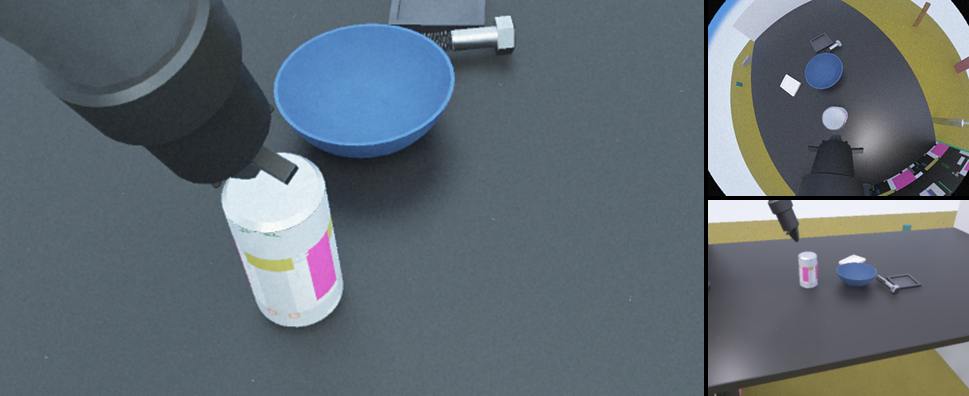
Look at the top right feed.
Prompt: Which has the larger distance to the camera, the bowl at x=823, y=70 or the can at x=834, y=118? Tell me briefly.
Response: The bowl is more distant.

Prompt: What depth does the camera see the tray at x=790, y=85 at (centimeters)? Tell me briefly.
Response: It's roughly 40.9 cm from the lens.

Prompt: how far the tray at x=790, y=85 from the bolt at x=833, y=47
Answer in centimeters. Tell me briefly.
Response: Roughly 27.5 cm.

